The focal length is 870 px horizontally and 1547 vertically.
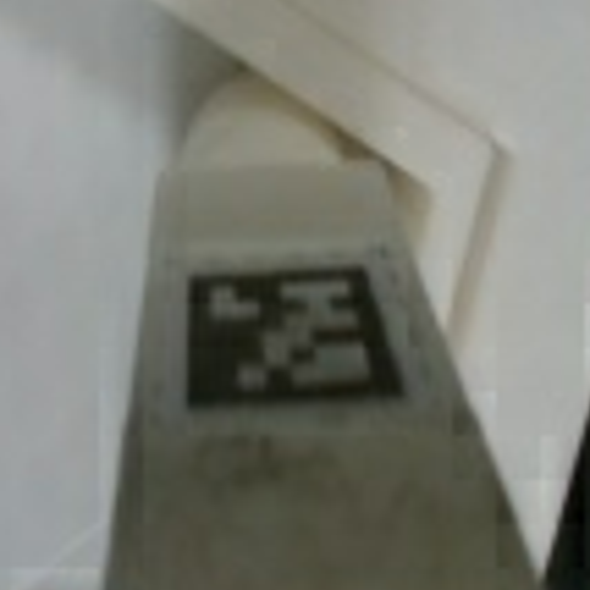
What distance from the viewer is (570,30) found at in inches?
5.05

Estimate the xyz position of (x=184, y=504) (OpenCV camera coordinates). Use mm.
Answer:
(-8, 9, 66)

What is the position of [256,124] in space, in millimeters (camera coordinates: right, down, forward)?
(-6, -15, 133)

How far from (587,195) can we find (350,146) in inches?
1.39

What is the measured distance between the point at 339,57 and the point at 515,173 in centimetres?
2.8

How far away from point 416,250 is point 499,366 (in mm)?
17

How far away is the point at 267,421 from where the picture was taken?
73mm

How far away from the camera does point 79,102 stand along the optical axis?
5.82 inches

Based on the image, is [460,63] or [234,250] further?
[460,63]

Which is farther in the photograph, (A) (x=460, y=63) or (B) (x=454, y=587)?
(A) (x=460, y=63)

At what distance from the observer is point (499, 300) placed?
0.134 metres

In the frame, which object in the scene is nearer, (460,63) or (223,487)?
(223,487)

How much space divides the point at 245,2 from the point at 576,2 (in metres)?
0.048

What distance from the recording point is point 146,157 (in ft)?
0.493

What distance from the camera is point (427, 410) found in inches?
2.94

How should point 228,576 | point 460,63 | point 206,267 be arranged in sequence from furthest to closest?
point 460,63 > point 206,267 > point 228,576

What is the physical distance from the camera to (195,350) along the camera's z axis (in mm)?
79

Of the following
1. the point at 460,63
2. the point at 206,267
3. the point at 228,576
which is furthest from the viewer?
the point at 460,63

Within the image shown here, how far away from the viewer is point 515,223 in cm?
13.3

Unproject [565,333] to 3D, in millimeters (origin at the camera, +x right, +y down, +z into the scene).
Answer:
(41, 3, 136)

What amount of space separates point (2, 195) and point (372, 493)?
0.332ft

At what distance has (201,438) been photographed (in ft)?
0.233
